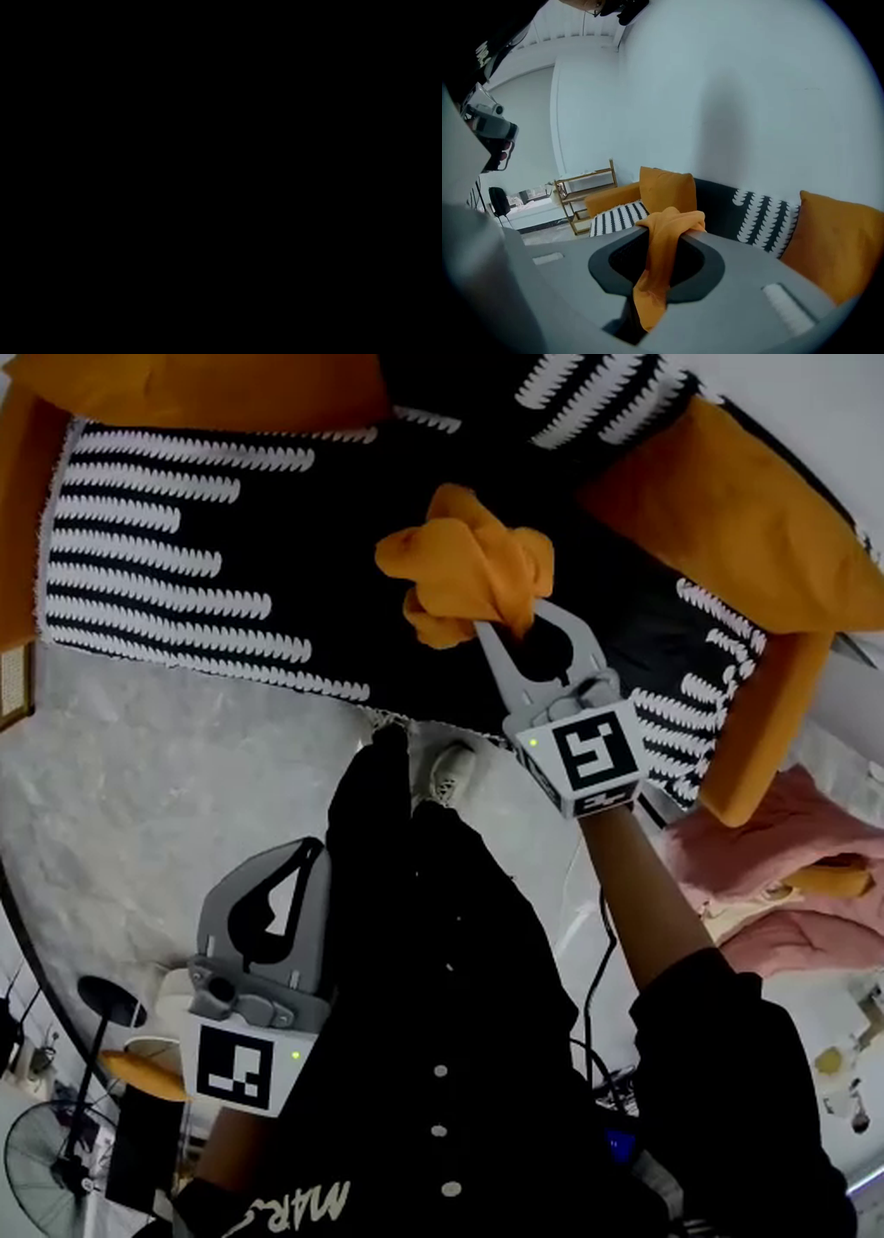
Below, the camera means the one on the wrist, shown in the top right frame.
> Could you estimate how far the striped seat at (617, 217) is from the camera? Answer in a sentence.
In camera coordinates, the striped seat at (617, 217) has a depth of 70.7cm.
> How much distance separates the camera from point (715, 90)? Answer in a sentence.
The z-distance from the camera to point (715, 90) is 34.0cm.
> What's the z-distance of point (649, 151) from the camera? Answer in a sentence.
The estimated depth of point (649, 151) from the camera is 95.8cm.
